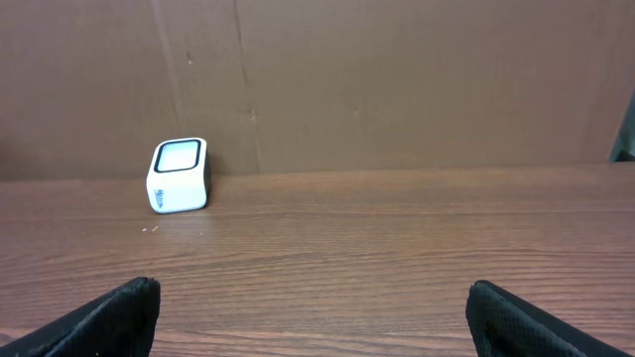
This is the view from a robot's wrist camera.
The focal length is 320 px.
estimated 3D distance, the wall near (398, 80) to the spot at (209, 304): 45 centimetres
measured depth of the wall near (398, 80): 56 centimetres
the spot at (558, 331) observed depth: 6 centimetres
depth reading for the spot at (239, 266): 39 centimetres
